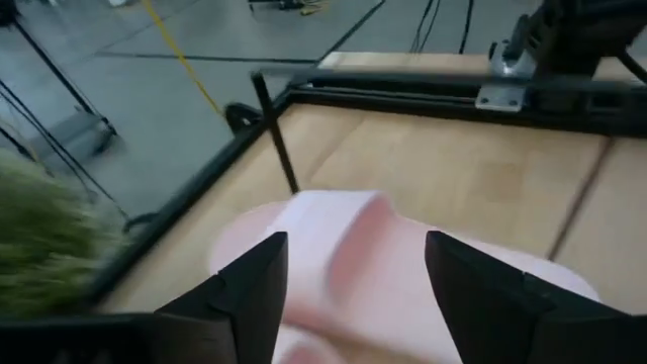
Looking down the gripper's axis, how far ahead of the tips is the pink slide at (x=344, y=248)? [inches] around 3.2 inches
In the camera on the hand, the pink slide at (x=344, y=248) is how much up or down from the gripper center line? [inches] 2.0 inches down
